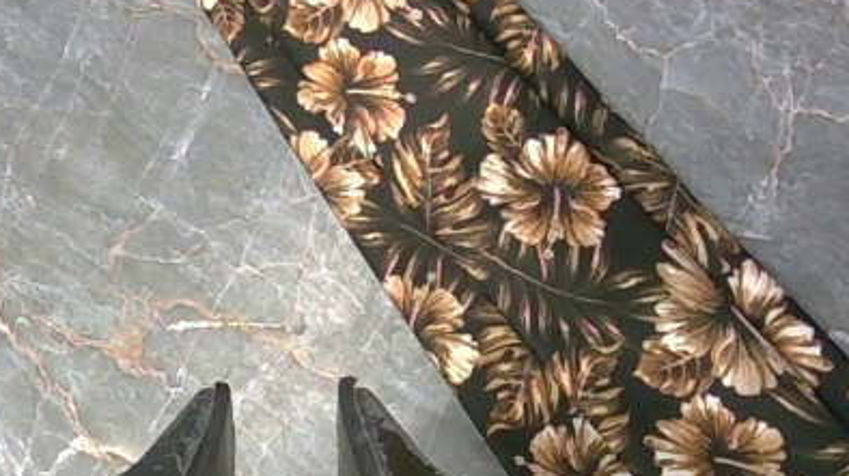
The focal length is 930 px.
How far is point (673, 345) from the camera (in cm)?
17.3
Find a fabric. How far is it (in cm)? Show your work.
Location: (699, 444)
Edge pixels: (397, 302), (606, 107)
Apparent size = √((606 - 397)² + (302 - 107)²) = 286 px
Actual size ≈ 5.7 cm
Distance = focal length × actual size / apparent size = 930 × 5.7 / 286 = 18.5 cm
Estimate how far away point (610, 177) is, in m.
0.180
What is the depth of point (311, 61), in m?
0.199
